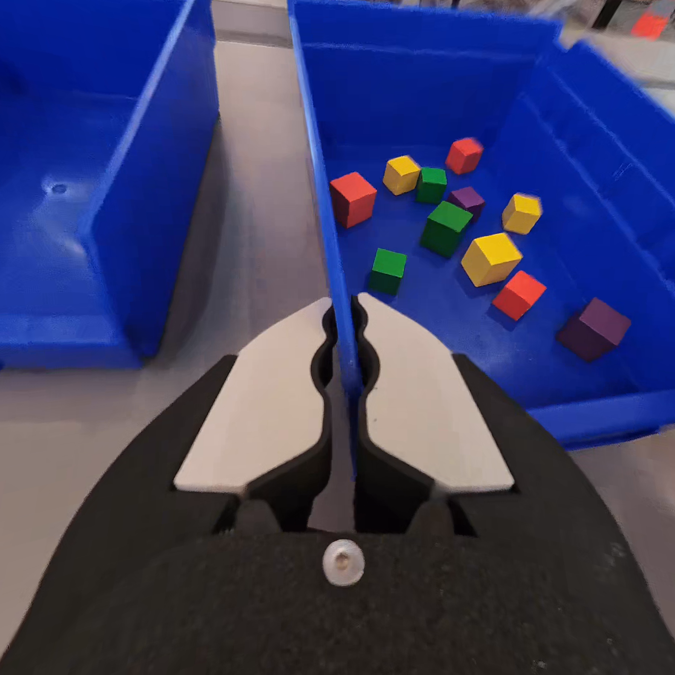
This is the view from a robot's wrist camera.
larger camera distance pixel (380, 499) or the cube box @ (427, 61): cube box @ (427, 61)
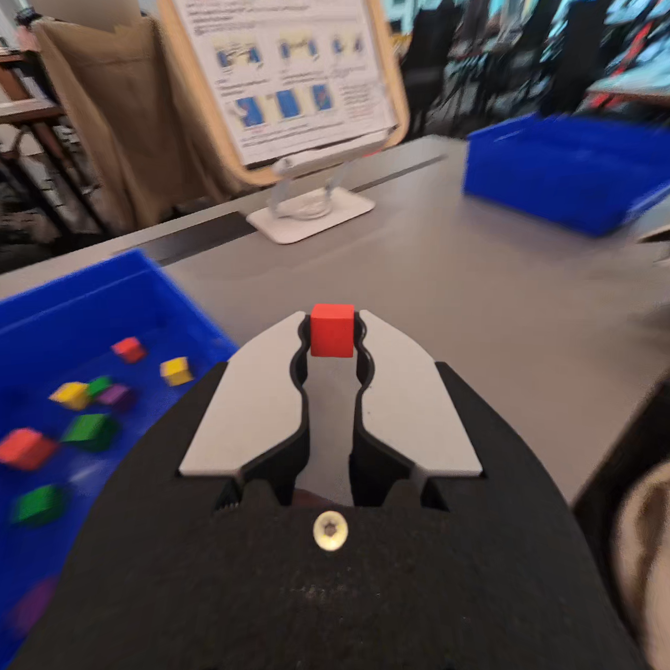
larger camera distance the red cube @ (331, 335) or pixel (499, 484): red cube @ (331, 335)
